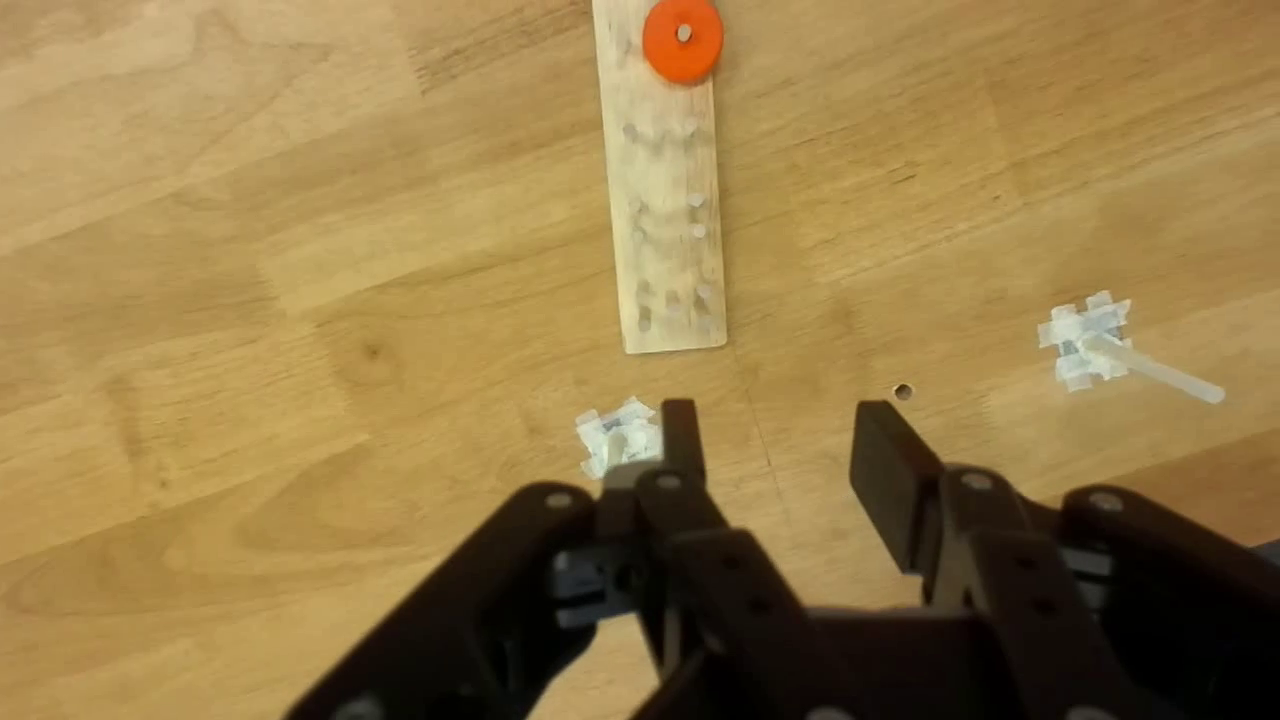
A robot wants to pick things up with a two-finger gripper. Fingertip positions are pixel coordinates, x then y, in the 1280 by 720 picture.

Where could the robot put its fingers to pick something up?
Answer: [[1163, 342], [1163, 406]]

